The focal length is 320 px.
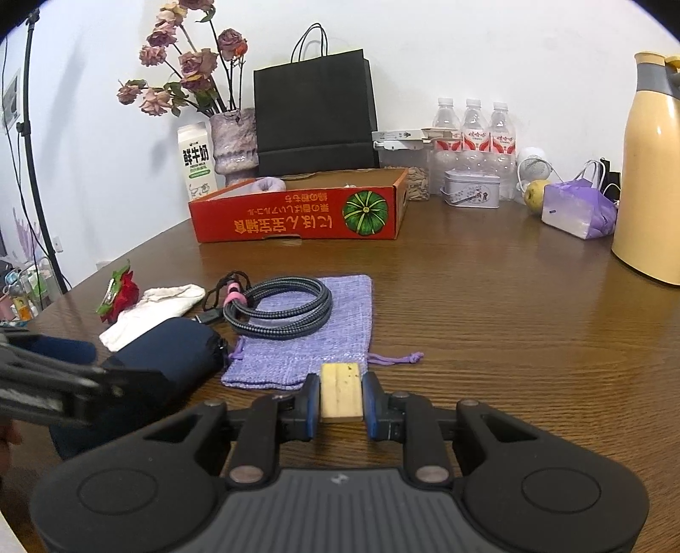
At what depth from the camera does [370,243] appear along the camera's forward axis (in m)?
0.397

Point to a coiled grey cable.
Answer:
[281, 311]

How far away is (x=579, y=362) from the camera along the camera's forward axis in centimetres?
17.4

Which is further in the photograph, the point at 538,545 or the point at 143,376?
the point at 143,376

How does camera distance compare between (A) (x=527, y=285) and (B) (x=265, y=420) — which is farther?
(A) (x=527, y=285)

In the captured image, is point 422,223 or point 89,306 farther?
point 422,223

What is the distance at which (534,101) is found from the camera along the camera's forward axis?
504 millimetres

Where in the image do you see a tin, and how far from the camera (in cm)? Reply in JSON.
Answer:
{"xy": [470, 194], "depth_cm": 54.2}

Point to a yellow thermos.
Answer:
[653, 170]

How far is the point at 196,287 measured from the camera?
30.8 cm

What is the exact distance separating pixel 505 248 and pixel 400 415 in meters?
0.346

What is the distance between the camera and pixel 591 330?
0.659 feet

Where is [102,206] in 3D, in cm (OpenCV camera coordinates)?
(-94.3, -39.8, 93.7)

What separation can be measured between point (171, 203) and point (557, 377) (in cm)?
104.9

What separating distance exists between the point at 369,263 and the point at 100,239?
1.267m

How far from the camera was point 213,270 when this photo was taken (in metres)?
0.374

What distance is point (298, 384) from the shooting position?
0.185 m

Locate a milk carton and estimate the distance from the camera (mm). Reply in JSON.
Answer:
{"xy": [196, 162], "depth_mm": 619}

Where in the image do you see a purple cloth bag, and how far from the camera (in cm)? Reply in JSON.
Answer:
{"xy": [315, 336], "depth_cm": 22.6}

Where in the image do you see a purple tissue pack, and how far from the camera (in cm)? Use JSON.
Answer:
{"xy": [580, 211], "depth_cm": 37.5}

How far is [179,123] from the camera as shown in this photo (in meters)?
0.726

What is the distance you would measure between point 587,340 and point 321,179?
1.818 ft

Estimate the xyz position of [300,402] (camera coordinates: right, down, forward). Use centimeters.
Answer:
(-1.4, 3.2, 10.3)
